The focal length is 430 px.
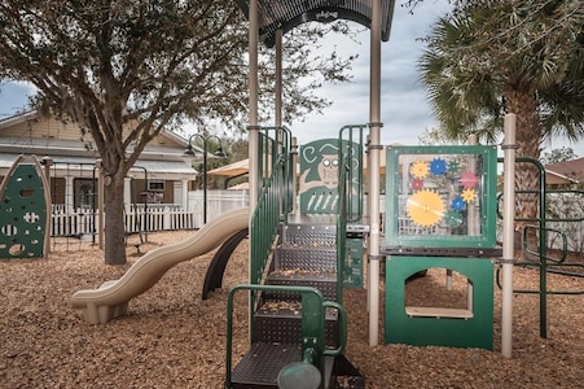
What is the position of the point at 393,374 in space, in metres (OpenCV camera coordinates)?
(0.88, 1.56, 3.69)

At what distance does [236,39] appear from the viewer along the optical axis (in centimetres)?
843

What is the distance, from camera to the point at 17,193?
1014 centimetres

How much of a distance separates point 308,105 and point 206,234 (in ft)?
18.6

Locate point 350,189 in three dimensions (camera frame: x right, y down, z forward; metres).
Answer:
(0.88, -0.06, 6.41)

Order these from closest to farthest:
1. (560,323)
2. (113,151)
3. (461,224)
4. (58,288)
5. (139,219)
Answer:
(461,224) → (560,323) → (58,288) → (113,151) → (139,219)

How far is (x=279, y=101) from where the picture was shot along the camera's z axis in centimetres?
559

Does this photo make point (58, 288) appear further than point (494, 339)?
Yes

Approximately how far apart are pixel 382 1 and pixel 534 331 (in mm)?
4114

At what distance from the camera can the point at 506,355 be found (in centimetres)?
415

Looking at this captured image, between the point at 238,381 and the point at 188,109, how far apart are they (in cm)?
707

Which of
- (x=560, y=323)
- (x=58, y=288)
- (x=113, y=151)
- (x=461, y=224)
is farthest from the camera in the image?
(x=113, y=151)

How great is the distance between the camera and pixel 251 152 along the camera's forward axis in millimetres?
4036

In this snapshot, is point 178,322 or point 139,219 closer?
point 178,322

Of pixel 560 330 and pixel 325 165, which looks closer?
pixel 560 330

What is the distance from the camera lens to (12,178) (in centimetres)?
1008

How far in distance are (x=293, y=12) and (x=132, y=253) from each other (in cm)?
799

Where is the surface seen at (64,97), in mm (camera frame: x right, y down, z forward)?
(-4188, -1771, 8043)

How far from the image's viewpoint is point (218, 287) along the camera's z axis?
6898 mm

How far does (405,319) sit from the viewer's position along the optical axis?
446 centimetres

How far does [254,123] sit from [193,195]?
17.6 metres

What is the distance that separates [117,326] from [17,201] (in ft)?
21.8

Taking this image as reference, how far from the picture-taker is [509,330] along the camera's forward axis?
4.17 m
